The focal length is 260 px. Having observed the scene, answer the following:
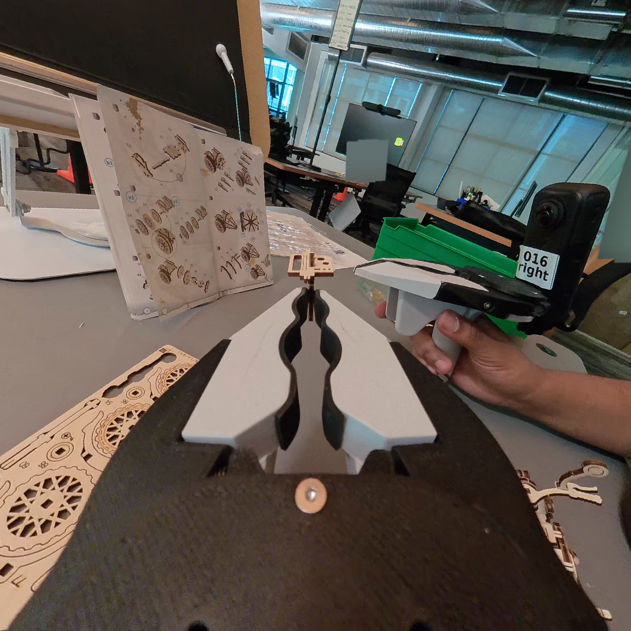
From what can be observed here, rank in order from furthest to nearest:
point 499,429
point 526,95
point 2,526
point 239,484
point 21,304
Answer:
1. point 526,95
2. point 499,429
3. point 21,304
4. point 2,526
5. point 239,484

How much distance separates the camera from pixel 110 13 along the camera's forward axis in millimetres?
202

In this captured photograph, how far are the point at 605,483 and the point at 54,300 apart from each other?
0.515m

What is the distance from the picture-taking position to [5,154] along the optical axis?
21.8 cm

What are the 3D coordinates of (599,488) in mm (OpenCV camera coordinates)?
(255, 155, 238)

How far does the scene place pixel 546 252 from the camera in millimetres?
217

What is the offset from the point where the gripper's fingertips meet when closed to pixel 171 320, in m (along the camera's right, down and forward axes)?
(-0.134, 0.019, 0.093)

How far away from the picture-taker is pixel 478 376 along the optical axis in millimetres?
268

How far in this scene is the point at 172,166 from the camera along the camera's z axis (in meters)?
0.228

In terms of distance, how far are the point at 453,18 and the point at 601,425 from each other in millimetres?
5476

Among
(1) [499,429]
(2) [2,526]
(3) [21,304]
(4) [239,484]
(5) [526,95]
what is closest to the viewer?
(4) [239,484]

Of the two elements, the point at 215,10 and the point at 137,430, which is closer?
the point at 137,430

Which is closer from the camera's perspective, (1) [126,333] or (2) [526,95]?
(1) [126,333]

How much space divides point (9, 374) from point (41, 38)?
0.724 ft

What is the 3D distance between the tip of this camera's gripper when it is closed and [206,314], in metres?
0.160

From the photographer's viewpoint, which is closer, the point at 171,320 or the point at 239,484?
the point at 239,484

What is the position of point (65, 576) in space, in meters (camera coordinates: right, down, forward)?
(-0.041, 0.043, 0.044)

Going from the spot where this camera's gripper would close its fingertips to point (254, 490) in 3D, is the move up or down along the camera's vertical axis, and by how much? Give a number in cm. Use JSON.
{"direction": "down", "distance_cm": 4.8}

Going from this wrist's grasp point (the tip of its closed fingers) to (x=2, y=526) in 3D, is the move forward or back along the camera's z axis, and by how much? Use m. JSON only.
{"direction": "back", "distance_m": 0.042}

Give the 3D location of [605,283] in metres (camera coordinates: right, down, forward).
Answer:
(1.710, -0.187, 1.561)

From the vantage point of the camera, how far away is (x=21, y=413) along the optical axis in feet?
0.488

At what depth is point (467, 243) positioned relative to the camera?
588mm

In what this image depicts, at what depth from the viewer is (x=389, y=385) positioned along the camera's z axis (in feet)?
0.255

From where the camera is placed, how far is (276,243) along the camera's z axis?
499 mm

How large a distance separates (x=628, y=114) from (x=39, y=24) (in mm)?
6640

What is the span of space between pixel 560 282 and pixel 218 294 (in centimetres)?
31.7

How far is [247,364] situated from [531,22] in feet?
17.382
